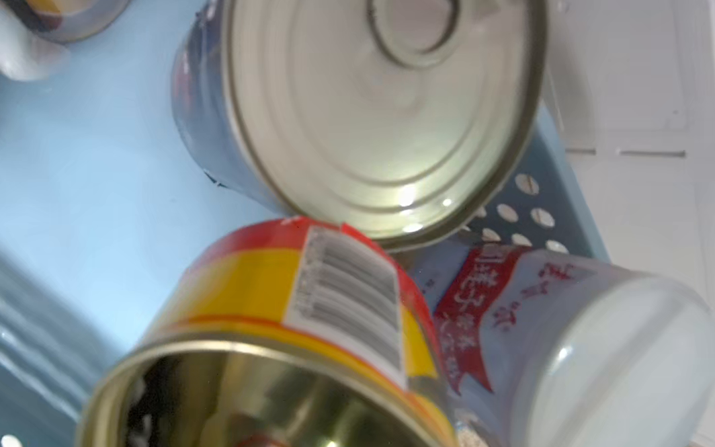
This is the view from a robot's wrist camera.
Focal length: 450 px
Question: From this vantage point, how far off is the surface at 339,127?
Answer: about 95 millimeters

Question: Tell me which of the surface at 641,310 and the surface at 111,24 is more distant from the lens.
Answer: the surface at 111,24

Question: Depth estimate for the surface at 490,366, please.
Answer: about 130 millimeters

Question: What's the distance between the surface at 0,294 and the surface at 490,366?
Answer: about 175 millimeters

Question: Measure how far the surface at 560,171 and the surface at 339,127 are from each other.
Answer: about 95 millimeters

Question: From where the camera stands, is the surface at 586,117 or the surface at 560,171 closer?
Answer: the surface at 560,171

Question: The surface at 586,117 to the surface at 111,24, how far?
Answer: about 204 millimeters

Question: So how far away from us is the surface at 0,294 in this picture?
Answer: about 153 millimeters

